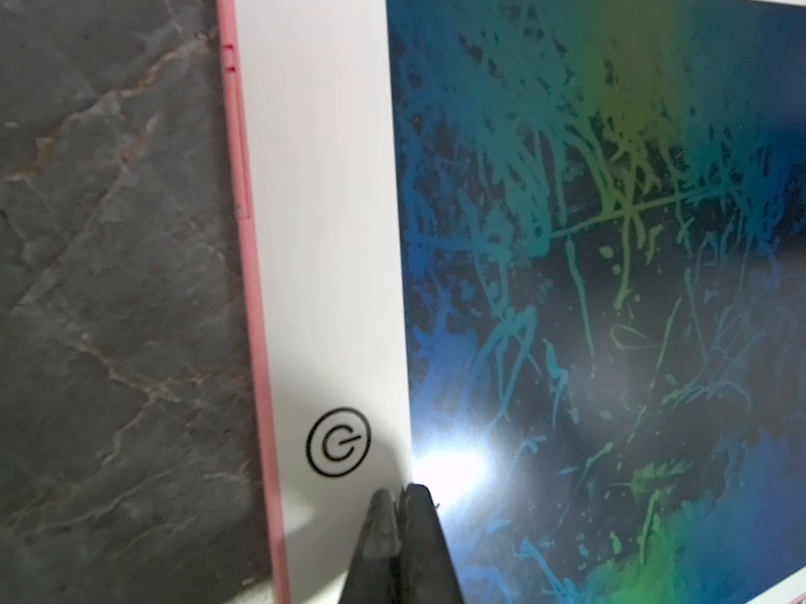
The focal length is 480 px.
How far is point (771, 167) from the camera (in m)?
0.134
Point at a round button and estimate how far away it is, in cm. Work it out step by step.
Position in the image: (339, 444)
Edge pixels: (338, 407), (338, 477)
Size in pixels = 477 - 407 = 70 px
True size ≈ 1.3 cm
Depth = focal length × true size / size in pixels = 480 × 1.3 / 70 = 8.9 cm
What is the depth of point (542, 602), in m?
0.113
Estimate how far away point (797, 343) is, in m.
0.146
